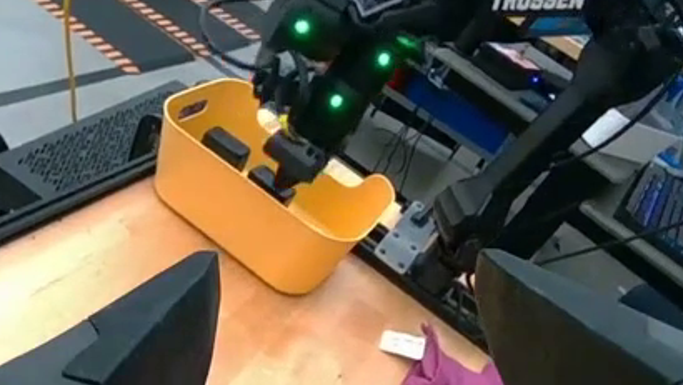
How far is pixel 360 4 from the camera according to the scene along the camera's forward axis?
48.0 centimetres

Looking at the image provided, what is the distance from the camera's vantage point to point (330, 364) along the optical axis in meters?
0.593

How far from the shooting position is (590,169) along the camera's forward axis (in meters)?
1.095

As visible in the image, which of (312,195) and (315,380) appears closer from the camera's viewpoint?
(315,380)

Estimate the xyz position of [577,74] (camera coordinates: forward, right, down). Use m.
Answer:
(0.603, 0.252, -0.128)

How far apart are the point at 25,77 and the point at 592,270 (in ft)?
7.844

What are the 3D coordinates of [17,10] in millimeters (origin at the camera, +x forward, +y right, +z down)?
(2437, -1559, -874)

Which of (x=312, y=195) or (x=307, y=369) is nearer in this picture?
(x=307, y=369)

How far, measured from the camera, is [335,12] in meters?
0.474

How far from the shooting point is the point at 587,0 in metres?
0.521

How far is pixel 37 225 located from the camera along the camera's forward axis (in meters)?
0.535

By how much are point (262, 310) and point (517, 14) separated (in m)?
0.400

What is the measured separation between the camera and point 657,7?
541mm

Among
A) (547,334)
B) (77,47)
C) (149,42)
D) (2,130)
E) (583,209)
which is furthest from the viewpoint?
(149,42)

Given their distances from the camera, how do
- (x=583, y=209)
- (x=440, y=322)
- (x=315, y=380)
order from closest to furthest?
(x=315, y=380), (x=440, y=322), (x=583, y=209)

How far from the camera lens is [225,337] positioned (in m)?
0.554

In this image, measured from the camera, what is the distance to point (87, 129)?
1110 millimetres

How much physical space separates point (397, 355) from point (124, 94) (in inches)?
80.99

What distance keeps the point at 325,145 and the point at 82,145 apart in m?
0.743

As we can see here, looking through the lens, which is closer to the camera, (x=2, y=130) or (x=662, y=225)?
(x=662, y=225)

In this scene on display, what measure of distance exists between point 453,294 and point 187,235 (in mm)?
368

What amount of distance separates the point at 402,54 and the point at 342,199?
0.882 ft

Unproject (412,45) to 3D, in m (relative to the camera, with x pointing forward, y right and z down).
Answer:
(0.501, 0.063, -0.135)
